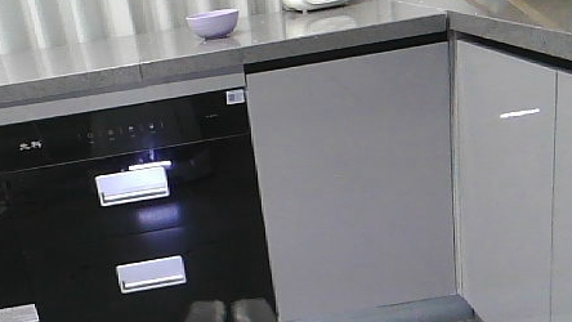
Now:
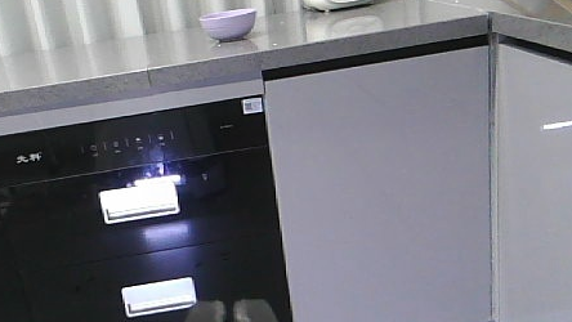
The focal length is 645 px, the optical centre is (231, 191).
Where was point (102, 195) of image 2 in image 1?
[98, 179]
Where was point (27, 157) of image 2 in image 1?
[29, 145]
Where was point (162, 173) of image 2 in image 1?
[153, 159]
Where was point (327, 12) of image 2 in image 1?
[305, 12]
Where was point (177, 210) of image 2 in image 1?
[167, 193]
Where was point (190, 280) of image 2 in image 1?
[179, 258]
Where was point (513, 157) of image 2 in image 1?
[470, 142]
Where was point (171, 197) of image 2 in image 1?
[162, 181]
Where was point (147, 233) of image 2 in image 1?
[140, 215]
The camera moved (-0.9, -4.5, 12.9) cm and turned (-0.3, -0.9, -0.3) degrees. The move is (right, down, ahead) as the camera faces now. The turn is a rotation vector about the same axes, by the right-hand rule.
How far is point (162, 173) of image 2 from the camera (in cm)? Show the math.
Match in image 1: (153, 159)
Lens distortion: small
Without the rotation = (153, 159) rotated by (0.3, 0.9, 0.3) degrees = (163, 155)
Disparity in y = 155 - 173 = -18 px
Pixels from centre = 155 - 191 = -36 px
Depth = (focal length * move down - pixels from centre * move ahead) / disparity = (645 * (-4.5) - (-36) * 12.9) / (-18) = (-2902.5 - (-464.4)) / (-18) = -2438.1 / (-18) = 135.4 cm
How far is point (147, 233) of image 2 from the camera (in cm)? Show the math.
Match in image 1: (140, 215)
Lens distortion: small
Without the rotation = (140, 215) rotated by (0.3, 0.9, 0.3) degrees = (150, 211)
Disparity in y = 211 - 233 = -22 px
Pixels from centre = 211 - 191 = 20 px
Depth = (focal length * move down - pixels from centre * move ahead) / disparity = (645 * (-4.5) - 20 * 12.9) / (-22) = (-2902.5 - 258) / (-22) = -3160.5 / (-22) = 143.7 cm
